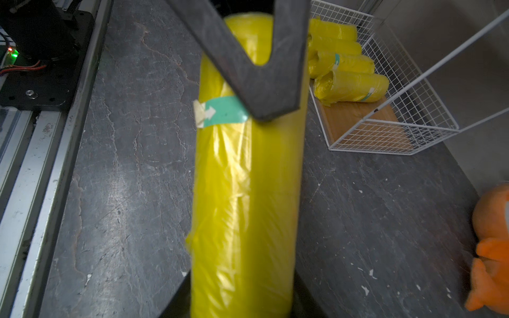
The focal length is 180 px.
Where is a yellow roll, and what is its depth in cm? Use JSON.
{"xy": [340, 86], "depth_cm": 31.3}
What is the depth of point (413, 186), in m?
0.331
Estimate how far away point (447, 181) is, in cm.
36.0
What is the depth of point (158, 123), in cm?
26.3
